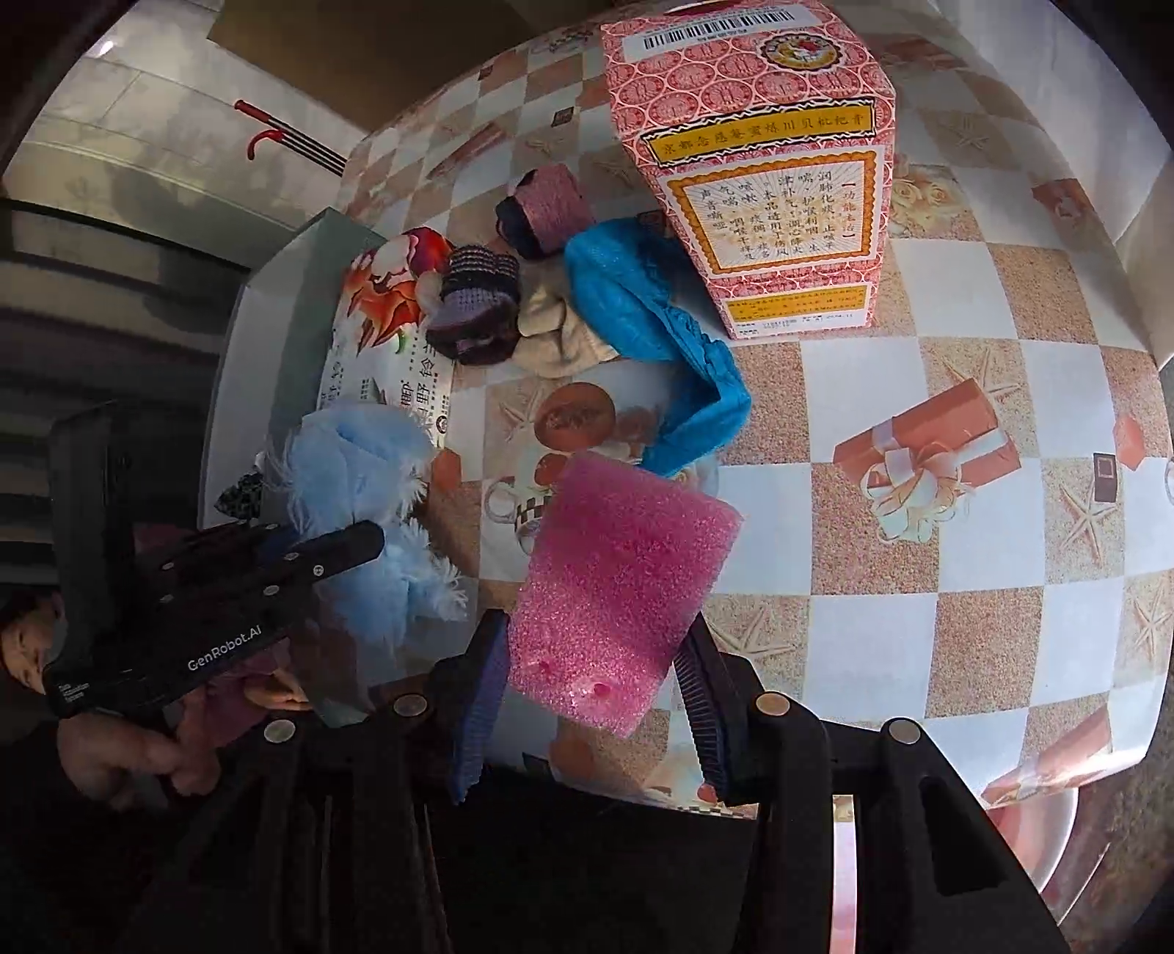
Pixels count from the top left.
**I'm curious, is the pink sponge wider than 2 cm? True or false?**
true

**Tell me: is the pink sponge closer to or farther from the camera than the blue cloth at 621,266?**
closer

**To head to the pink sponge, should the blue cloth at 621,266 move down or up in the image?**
down

